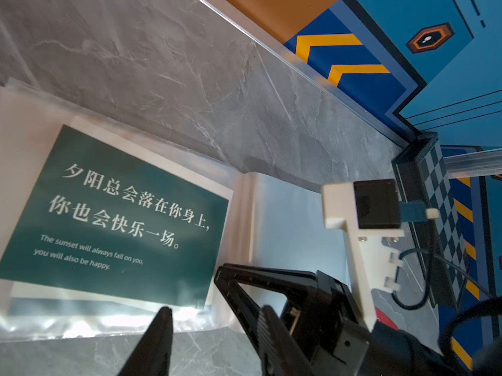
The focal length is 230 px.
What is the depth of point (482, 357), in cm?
12.4
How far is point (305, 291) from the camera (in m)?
0.159
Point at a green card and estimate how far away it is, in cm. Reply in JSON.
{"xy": [119, 228], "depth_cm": 16.7}
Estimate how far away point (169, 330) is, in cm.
7.9
